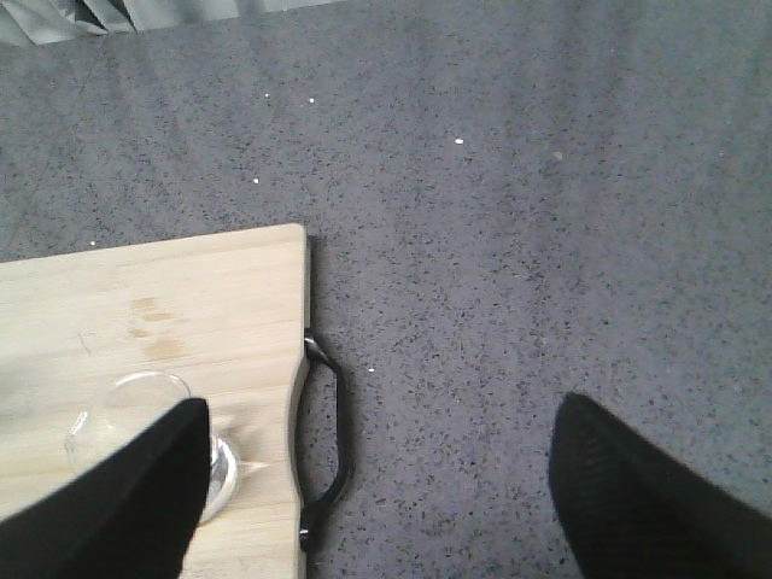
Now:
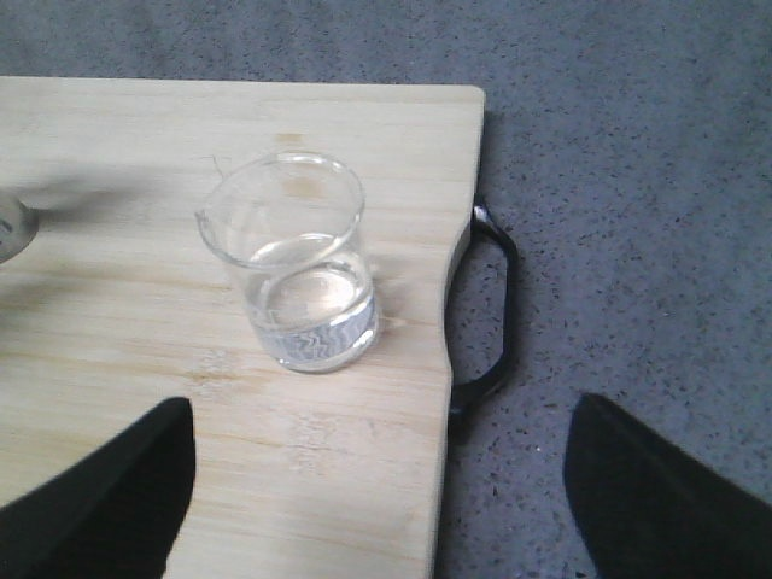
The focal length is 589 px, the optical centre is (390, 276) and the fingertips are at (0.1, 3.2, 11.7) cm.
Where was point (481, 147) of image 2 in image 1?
[310, 277]
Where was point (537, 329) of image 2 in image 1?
[367, 436]
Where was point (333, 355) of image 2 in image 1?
[205, 510]
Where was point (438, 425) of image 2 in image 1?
[292, 549]
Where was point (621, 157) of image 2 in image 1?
[420, 263]
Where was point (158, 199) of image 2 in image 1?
[36, 388]
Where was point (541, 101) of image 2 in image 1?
[355, 219]
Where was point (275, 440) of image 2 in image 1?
out of view
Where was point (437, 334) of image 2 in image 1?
[285, 469]
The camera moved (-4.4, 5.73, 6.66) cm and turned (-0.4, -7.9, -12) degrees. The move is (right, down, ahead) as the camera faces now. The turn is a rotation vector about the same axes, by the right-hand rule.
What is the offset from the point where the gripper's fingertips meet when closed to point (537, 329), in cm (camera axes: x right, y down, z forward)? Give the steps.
In image 1: (367, 436)
Lens distortion: small
Without the rotation = (367, 436) rotated by (0.4, 7.9, 12) degrees = (415, 432)
Shift in x = 415 - 537 = -122 px
Pixels from centre = 415 - 390 = 25 px
Depth = (focal length * move right - pixels from centre * move ahead) / shift = (589 * (-4.4) - 25 * 6.66) / (-122) = (-2591.6 - 166.5) / (-122) = -2758.1 / (-122) = 22.6 cm
Right of the camera = (x - centre x) * depth / focal length = (537 - 390) * 22.6 / 589 = 5.6 cm
Down from the camera = (y - centre y) * depth / focal length = (329 - 276) * 22.6 / 589 = 2.0 cm
Offset = (right, down, depth) - fingertips = (5.6, 2.0, 22.6) - (0.1, 3.2, 11.7) = (5.5, -1.2, 10.9) cm
Would closing now pinch that exact spot? no
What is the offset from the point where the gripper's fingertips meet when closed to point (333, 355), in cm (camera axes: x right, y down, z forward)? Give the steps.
In image 1: (205, 510)
Lens distortion: small
Without the rotation = (205, 510) rotated by (0.4, 7.9, 12) degrees = (249, 463)
Shift in y = 463 - 355 = 108 px
Pixels from centre = 463 - 276 = 187 px
Depth = (focal length * move down - pixels from centre * move ahead) / shift = (589 * 5.73 - 187 * 6.66) / 108 = (3374.97 - 1245.42) / 108 = 2129.55 / 108 = 19.7 cm
Right of the camera = (x - centre x) * depth / focal length = (333 - 390) * 19.7 / 589 = -1.9 cm
Down from the camera = (y - centre y) * depth / focal length = (355 - 276) * 19.7 / 589 = 2.6 cm
Offset = (right, down, depth) - fingertips = (-1.9, 2.6, 19.7) - (0.1, 3.2, 11.7) = (-2.0, -0.6, 8.0) cm
Would closing now pinch that exact spot? no
